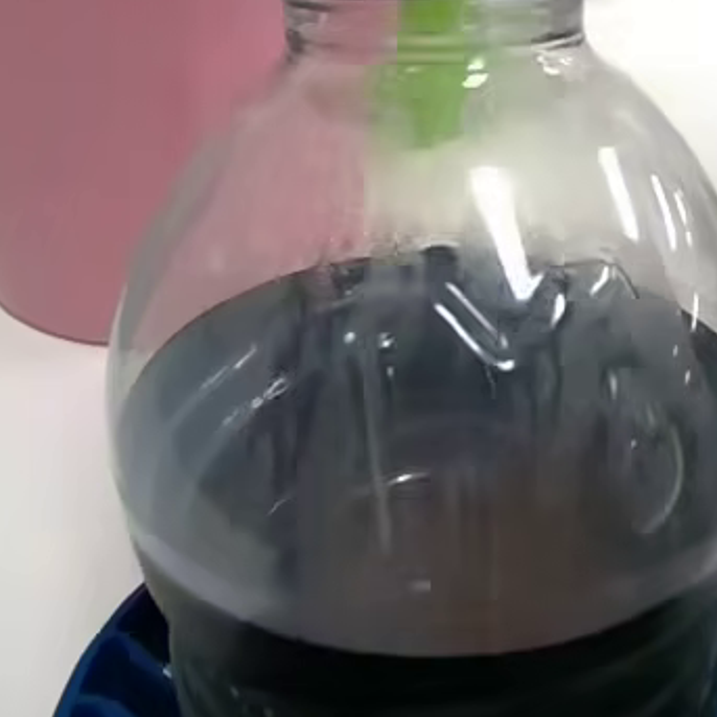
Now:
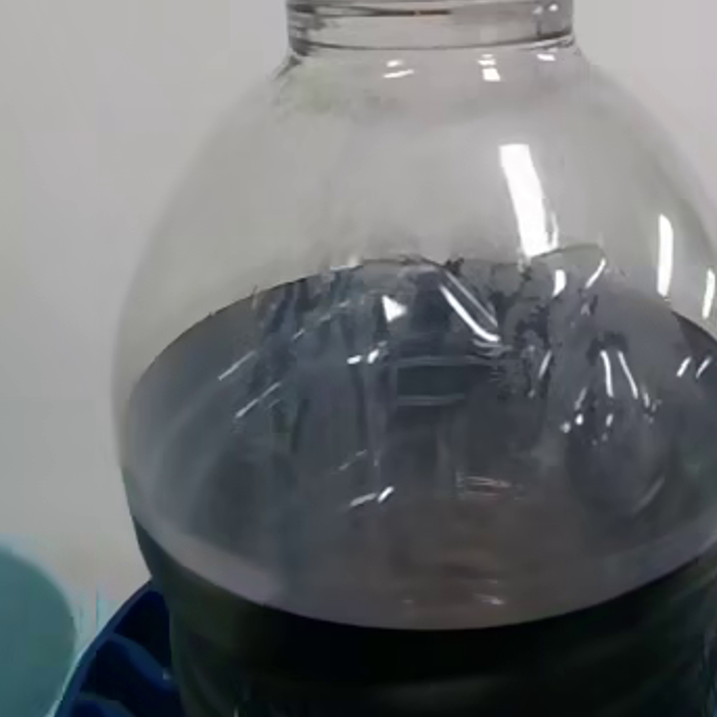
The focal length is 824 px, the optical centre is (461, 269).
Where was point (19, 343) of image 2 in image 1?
out of view
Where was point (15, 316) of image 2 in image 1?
out of view
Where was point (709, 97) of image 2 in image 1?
out of view
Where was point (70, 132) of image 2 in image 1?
out of view
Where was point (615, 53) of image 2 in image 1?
out of view
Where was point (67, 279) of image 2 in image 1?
out of view
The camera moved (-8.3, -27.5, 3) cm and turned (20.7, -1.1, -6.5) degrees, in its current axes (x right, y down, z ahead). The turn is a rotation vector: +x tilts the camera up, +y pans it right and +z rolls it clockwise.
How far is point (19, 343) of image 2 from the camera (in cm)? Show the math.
In image 1: out of view, so can't triangulate
Depth by eye ≈ 34.6 cm
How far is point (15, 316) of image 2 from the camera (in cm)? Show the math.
In image 1: out of view, so can't triangulate
Depth by eye ≈ 34.2 cm
